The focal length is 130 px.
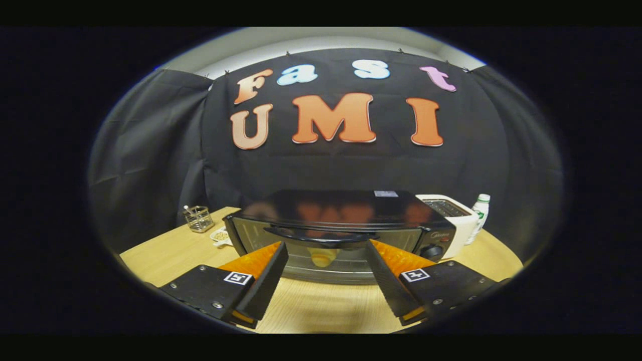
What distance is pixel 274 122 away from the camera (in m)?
0.56

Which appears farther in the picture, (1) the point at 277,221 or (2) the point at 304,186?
(2) the point at 304,186

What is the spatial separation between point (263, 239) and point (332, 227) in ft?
0.39

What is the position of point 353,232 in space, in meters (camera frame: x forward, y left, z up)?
(0.165, -0.041, -0.057)

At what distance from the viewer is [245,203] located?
67.1 cm

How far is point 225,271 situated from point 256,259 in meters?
0.03

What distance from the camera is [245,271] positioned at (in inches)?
2.94

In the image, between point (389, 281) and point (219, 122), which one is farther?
point (219, 122)

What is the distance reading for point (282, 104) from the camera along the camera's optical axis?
0.53m

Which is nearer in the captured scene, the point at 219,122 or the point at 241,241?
the point at 241,241

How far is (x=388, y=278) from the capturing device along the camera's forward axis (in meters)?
0.07

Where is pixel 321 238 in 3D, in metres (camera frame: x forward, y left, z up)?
(0.157, 0.001, -0.061)

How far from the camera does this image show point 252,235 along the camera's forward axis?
19.4cm

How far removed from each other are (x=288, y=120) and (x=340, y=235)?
0.58 metres

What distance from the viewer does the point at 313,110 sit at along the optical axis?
0.53 meters

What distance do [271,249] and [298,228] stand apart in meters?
0.06

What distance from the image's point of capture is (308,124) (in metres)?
0.56

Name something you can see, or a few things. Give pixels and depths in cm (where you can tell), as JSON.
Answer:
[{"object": "oven", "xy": [341, 228], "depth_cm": 16.9}, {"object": "pale food", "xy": [322, 257]}, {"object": "toaster", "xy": [451, 213]}]
